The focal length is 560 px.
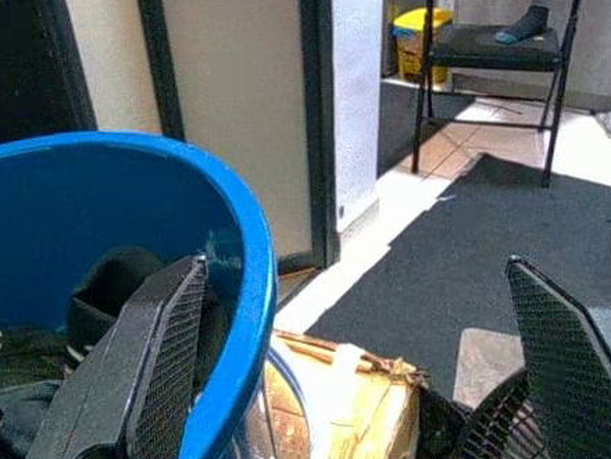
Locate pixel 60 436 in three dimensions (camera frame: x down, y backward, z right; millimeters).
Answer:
(25, -68, -29)

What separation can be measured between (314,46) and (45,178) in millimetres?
783

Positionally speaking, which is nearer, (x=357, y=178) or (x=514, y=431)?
(x=514, y=431)

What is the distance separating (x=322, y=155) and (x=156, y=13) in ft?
1.439

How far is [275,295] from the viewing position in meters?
0.226

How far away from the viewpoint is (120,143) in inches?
14.46

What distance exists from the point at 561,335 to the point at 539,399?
19mm

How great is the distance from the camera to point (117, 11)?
89.2cm

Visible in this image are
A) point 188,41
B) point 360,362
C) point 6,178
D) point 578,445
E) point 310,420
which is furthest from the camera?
point 188,41

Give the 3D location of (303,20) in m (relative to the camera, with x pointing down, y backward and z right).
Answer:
(-0.398, -1.051, -0.003)

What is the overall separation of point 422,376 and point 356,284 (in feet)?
2.509

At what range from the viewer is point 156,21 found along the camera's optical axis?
3.034ft

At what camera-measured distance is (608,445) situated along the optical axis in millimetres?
76

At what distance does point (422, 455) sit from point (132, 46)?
762 millimetres

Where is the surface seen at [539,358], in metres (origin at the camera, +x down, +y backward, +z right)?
(0.023, -0.101, 0.041)

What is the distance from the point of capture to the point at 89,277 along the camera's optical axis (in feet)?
1.028

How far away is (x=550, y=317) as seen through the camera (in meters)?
0.093

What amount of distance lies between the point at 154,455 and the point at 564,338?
0.063 meters

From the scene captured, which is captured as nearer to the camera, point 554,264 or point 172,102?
point 172,102

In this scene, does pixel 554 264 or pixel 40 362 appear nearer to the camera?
pixel 40 362

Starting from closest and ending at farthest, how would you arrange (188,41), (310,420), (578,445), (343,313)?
(578,445)
(310,420)
(188,41)
(343,313)

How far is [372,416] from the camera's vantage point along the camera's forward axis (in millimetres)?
486

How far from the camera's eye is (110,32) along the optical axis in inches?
35.35
